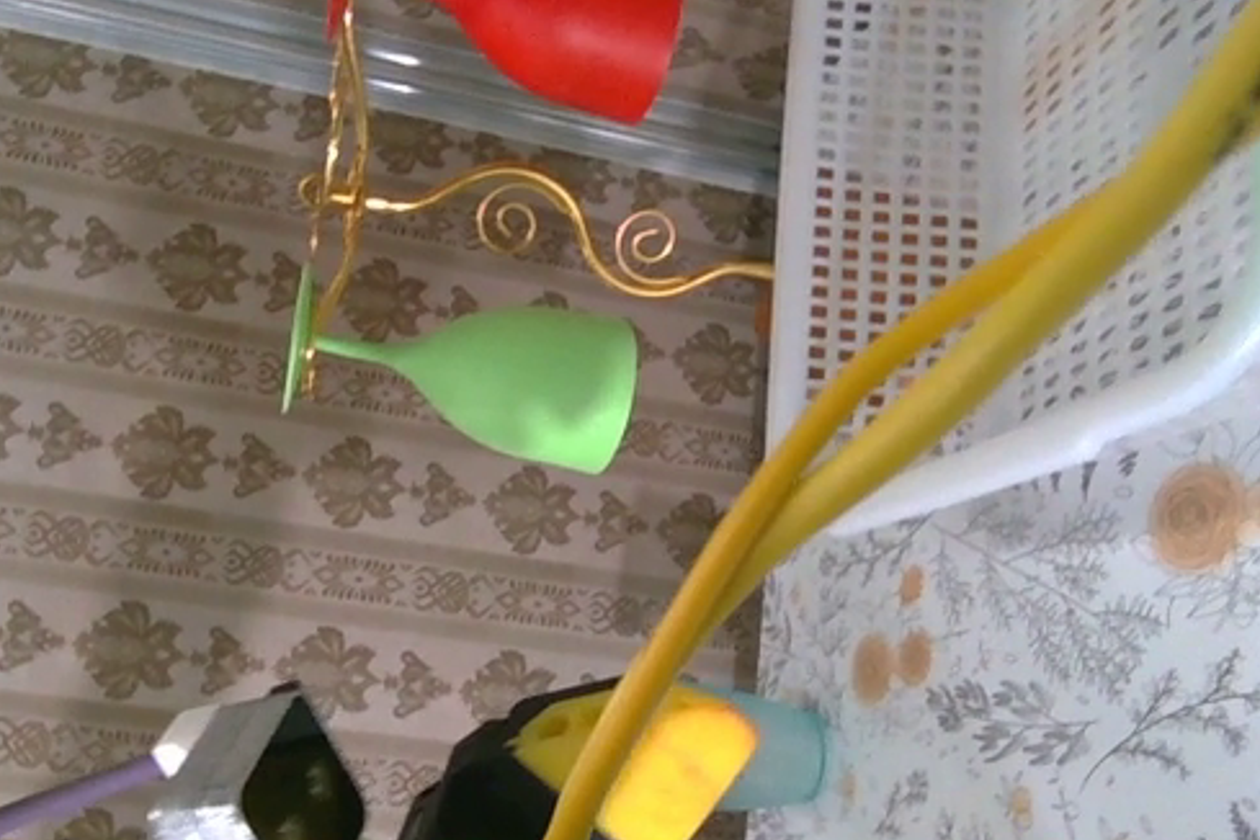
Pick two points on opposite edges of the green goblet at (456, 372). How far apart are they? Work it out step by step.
Actual size: about 16.8 cm
Endpoints: (292, 347), (633, 400)
Size in pixels = sqrt((633 - 292)^2 + (400 - 347)^2) = 345 px
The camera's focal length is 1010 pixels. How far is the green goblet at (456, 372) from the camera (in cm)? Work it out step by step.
Distance = focal length * actual size / size in pixels = 1010 * 16.8 / 345 = 49.2 cm
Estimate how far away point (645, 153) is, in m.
0.813
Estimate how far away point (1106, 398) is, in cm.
26.9
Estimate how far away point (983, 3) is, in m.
0.505
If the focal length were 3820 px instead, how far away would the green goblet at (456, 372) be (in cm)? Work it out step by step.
Distance = focal length * actual size / size in pixels = 3820 * 16.8 / 345 = 186.0 cm
